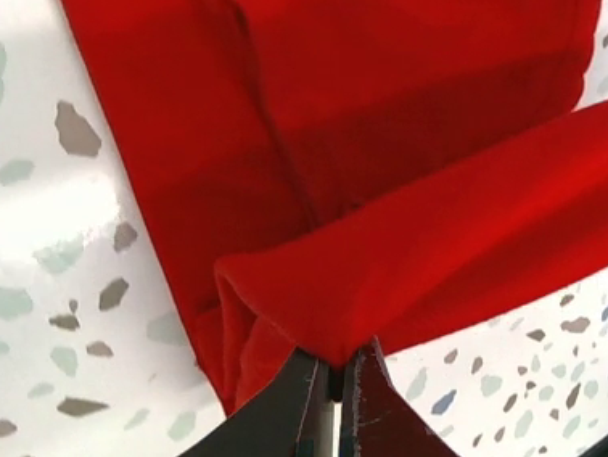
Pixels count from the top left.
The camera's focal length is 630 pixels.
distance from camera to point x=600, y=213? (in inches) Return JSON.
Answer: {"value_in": 6.8}
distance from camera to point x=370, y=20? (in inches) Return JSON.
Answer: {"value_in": 9.9}
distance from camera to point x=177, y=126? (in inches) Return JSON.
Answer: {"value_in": 9.2}
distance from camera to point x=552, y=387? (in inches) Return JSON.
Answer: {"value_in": 16.1}
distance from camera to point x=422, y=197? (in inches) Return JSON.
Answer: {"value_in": 6.4}
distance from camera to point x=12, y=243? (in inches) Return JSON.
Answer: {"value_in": 8.9}
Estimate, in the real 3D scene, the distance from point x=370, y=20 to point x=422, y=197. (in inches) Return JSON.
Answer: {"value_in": 4.6}
